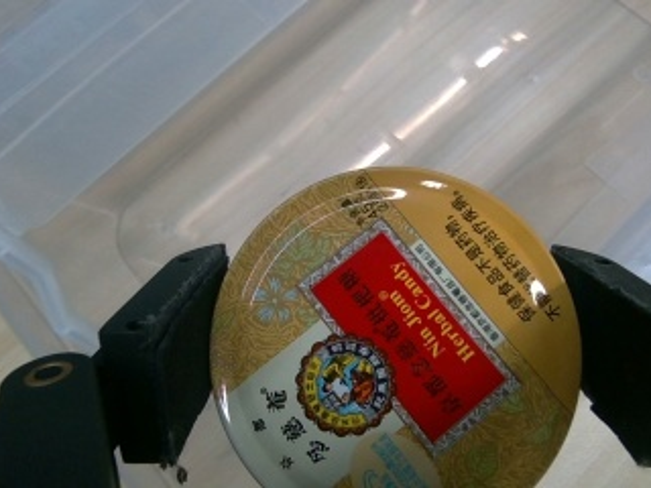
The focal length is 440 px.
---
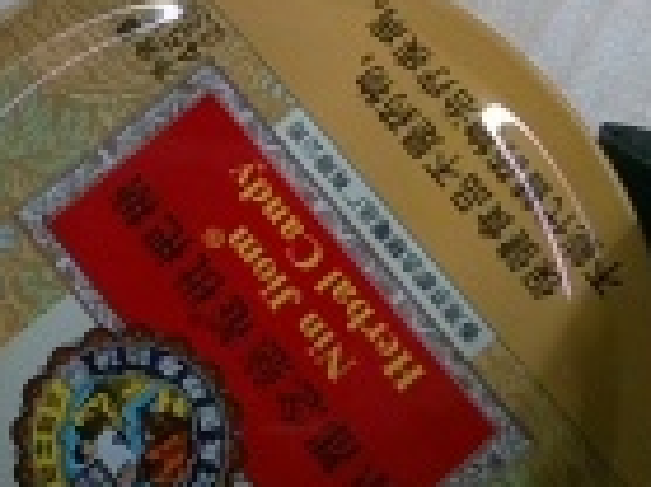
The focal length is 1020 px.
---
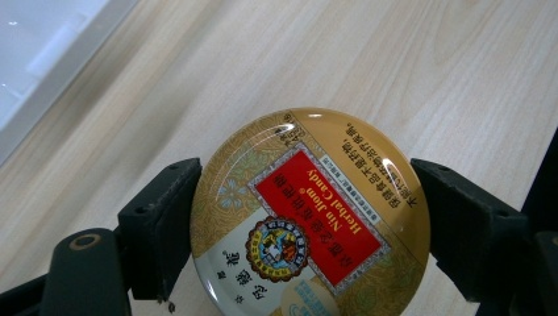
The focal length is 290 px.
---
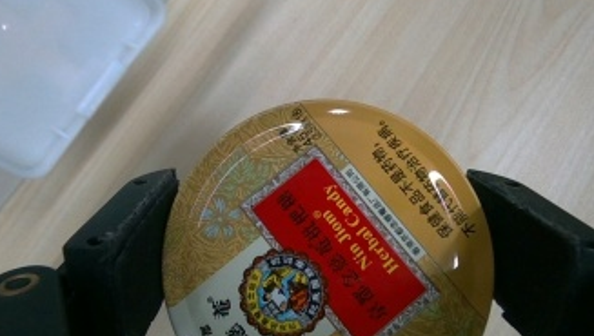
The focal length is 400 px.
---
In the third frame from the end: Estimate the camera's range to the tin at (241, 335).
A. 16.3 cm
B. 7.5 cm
B

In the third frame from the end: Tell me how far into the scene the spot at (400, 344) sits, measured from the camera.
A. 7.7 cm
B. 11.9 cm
A

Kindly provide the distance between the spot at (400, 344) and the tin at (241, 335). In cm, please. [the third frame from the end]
1.1 cm

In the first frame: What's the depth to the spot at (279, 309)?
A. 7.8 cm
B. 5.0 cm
A

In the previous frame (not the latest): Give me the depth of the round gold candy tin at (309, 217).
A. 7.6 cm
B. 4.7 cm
A

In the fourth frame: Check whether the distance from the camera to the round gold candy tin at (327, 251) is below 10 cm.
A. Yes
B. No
A

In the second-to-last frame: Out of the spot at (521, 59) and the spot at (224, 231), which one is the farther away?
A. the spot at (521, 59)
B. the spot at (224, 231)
A

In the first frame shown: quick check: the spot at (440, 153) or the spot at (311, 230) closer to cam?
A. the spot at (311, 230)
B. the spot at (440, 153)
A

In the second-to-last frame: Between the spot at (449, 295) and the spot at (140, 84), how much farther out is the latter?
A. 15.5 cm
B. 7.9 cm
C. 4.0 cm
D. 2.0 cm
D

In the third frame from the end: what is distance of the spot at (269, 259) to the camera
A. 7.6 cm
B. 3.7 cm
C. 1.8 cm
A

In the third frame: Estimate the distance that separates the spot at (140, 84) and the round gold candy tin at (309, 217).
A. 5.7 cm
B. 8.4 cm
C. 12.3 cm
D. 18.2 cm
C

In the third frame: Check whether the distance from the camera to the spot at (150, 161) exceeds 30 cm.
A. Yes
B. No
B

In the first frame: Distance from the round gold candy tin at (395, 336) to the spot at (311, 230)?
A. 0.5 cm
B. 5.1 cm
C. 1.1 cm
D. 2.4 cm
D

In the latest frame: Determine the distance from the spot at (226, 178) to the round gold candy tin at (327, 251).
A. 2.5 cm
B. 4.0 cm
A

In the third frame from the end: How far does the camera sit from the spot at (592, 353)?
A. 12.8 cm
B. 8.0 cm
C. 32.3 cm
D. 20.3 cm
B

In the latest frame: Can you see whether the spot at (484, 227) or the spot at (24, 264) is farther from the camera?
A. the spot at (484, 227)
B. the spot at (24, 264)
B

